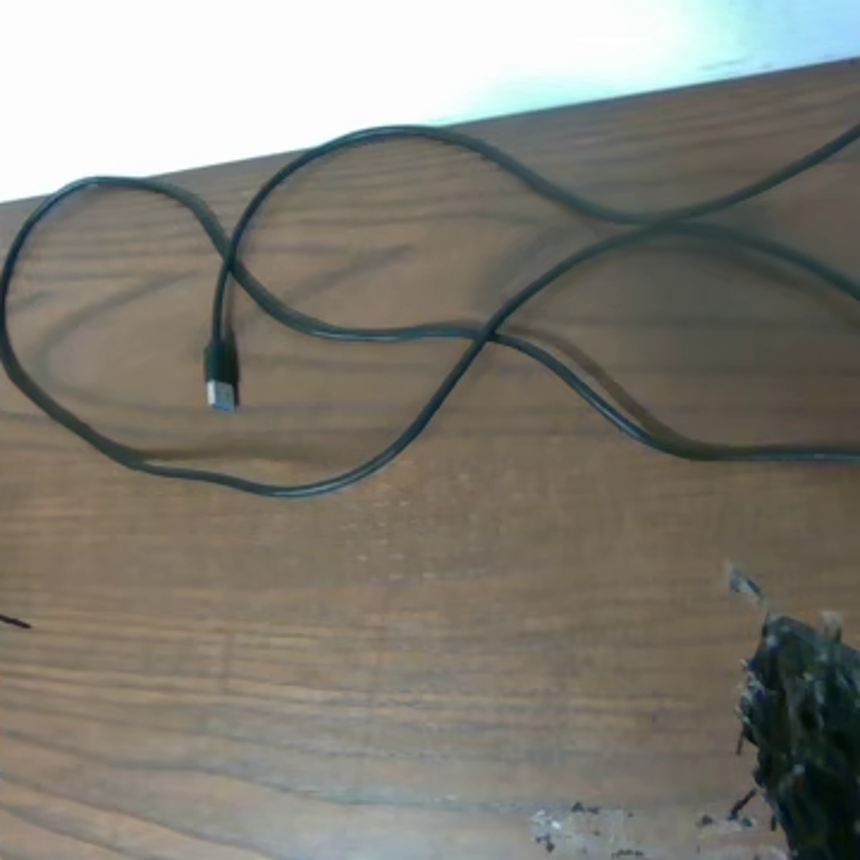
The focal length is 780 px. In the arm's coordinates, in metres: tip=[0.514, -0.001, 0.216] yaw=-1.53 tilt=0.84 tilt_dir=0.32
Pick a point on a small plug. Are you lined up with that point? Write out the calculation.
Small plug: pixel (220, 359)
Where the gripper would land if lowered vertically: (515, 719)
Error right in the image: about -0.125 m
Error up in the image: about 0.160 m
Image right, in the arm's axes = (cos(yaw), sin(yaw)) = (cos(-1.53), sin(-1.53)) = (0.041, -0.999)
Image up, in the arm's axes = (-sin(yaw), cos(yaw)) = (0.999, 0.041)
Move = error right * image right + error up * image up = -0.125 * (0.041, -0.999) + 0.160 * (0.999, 0.041) = (0.155, 0.131) m
Goal = tip + move = (0.514, -0.001) + (0.155, 0.131) = (0.669, 0.130) m
Distance to move = sqrt(0.155^2 + 0.131^2) = 0.203 m
Lined up (within 0.02 m)? 0.203 >= 0.02, so no
